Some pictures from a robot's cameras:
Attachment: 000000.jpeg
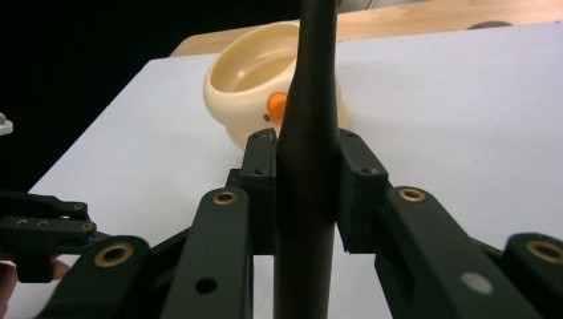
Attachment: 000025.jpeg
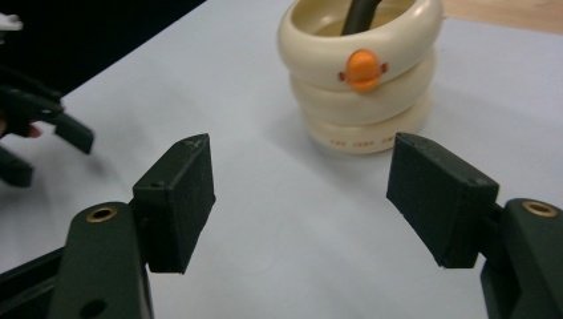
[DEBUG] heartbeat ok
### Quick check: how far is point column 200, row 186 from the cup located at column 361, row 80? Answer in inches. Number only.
4.4

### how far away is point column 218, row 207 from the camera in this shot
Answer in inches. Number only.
9.3

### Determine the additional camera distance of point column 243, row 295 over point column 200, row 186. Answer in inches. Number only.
3.8

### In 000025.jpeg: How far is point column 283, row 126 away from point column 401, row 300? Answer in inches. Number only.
6.6

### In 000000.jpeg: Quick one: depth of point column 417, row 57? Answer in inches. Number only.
11.4

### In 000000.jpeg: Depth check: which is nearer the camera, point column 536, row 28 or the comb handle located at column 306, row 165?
comb handle located at column 306, row 165

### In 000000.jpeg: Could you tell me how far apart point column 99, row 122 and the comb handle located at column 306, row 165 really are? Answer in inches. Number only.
20.1

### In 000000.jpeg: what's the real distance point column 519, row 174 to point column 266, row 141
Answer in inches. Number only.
7.3

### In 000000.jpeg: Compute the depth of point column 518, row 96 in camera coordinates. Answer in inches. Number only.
8.7

